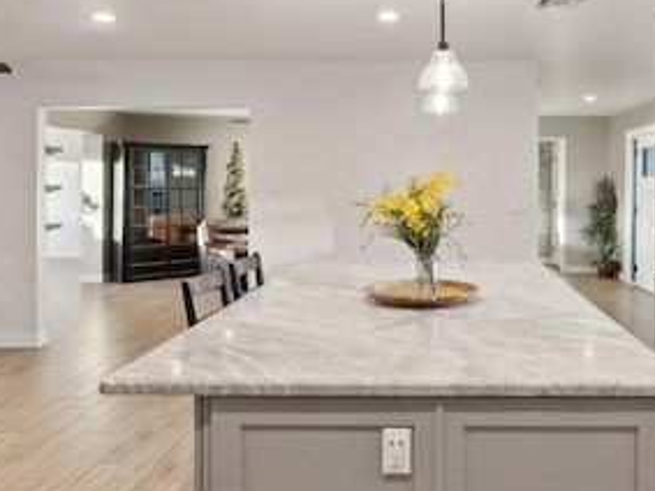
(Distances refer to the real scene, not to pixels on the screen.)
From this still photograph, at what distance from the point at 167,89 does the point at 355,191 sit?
5.74 ft

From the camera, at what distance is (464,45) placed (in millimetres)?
5073

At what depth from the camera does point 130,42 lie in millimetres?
5417

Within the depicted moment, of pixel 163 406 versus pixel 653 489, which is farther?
pixel 163 406

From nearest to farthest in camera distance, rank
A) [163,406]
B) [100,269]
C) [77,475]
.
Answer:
[77,475] → [163,406] → [100,269]

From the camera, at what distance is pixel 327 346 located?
222cm

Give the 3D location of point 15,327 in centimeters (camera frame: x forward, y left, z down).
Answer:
(663, 254, 65)

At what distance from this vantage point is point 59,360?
6.15 m

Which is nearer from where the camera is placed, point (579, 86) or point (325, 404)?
point (325, 404)

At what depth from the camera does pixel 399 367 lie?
77.5 inches

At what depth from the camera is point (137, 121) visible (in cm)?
1074

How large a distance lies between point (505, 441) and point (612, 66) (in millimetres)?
4817

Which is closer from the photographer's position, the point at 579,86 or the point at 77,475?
the point at 77,475

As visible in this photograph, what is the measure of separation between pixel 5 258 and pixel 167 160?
4201mm

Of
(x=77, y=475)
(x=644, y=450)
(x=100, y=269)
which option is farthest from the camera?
(x=100, y=269)

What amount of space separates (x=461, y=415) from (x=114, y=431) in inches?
116

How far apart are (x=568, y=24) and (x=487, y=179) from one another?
1.64 m

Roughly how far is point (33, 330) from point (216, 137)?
521 centimetres

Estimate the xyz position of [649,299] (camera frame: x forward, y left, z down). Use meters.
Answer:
(8.07, -3.68, 0.63)

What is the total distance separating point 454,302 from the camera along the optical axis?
9.23ft

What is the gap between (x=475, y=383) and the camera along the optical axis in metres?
1.82

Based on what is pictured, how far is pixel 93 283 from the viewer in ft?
34.0

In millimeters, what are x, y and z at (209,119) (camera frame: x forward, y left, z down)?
(11117, 1693, -1885)
